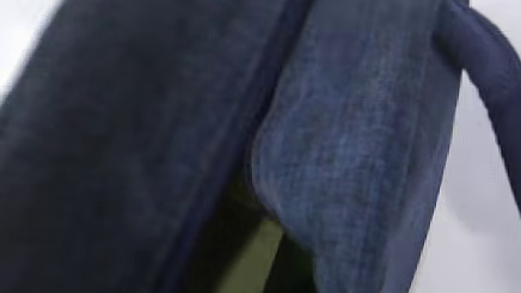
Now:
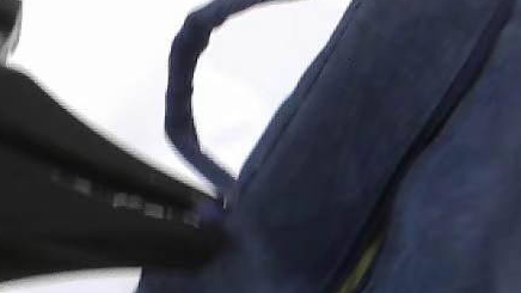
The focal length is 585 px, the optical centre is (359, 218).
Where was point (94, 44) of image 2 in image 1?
out of view
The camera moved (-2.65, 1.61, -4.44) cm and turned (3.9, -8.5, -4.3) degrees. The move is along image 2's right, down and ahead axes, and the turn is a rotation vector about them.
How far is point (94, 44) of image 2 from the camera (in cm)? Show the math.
Same point in image 1: out of view, so can't triangulate
Estimated depth ≈ 46.8 cm
